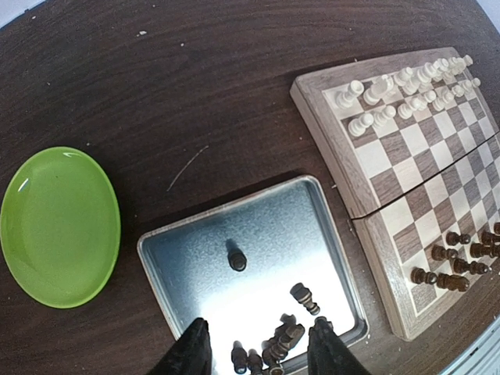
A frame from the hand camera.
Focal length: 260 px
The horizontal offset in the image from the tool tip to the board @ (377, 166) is 0.11 m to the right.
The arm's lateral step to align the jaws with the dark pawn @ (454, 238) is 0.20 m to the right.
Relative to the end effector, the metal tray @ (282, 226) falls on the right.
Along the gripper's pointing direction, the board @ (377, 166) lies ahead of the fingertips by 0.15 m.
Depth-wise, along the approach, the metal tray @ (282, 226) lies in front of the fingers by 0.14 m.
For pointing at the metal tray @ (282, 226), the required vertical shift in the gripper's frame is down.
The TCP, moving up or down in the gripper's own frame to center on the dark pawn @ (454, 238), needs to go 0.04 m down.
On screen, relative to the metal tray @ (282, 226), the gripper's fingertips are lower.
